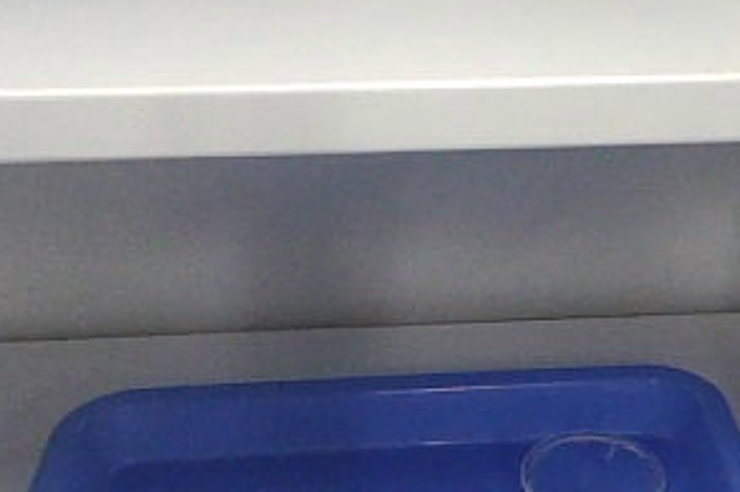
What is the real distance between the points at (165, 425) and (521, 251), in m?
0.24
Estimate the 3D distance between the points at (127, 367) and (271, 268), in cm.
10.0
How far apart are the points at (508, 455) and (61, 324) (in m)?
0.30
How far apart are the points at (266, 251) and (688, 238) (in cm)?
25.5
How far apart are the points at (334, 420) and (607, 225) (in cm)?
21.6
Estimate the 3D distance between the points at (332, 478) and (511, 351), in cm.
15.5
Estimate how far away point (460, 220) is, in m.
0.74
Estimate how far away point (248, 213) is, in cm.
72.7
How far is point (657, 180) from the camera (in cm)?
73.9
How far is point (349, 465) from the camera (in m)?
0.63
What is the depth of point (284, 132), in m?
0.32
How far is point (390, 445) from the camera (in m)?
0.63
